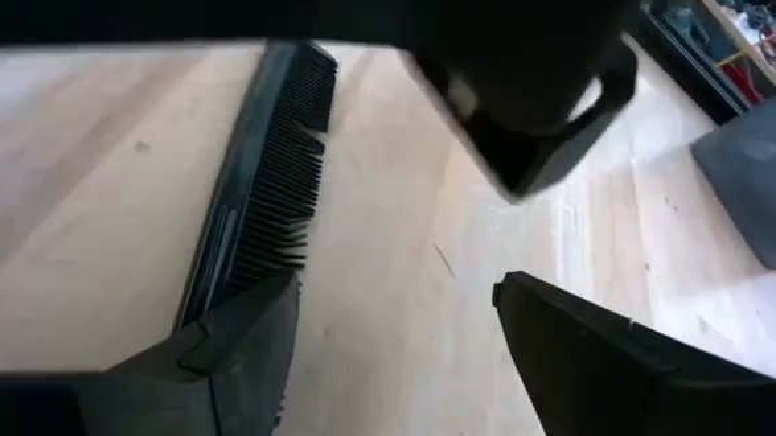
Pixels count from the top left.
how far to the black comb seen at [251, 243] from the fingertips approximately 0.038 metres
